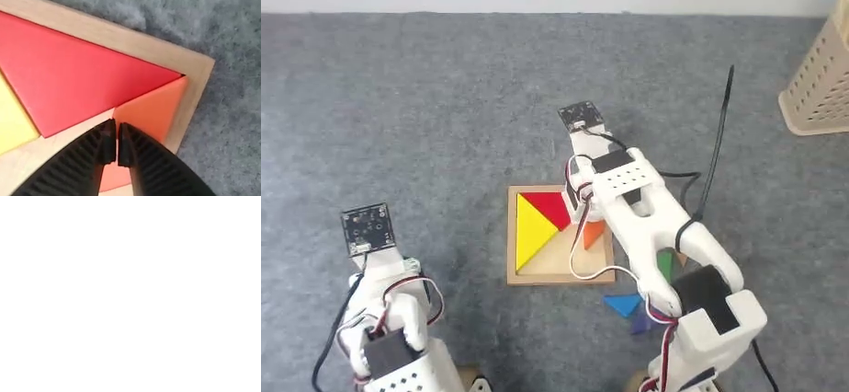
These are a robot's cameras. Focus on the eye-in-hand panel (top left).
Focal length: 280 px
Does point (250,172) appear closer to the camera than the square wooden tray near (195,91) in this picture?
No.

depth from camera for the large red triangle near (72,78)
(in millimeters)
122 millimeters.

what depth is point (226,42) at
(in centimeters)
12.4 centimeters.

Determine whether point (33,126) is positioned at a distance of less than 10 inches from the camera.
Yes.

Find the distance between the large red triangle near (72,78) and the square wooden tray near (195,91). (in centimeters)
5.4 centimeters.

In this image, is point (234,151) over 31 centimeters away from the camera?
No.

